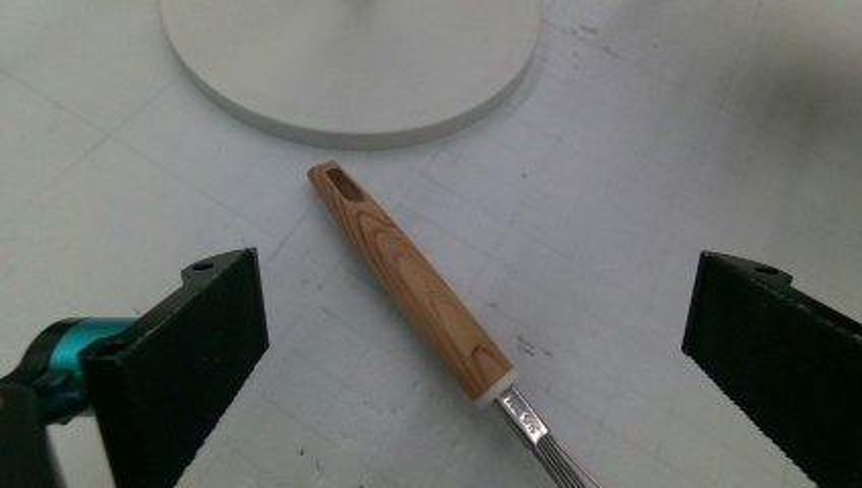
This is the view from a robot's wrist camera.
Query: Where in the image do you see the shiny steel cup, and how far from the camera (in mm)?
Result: I don't see the shiny steel cup anywhere in the frame.
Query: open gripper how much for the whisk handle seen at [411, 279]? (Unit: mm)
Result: 20 millimeters wide.
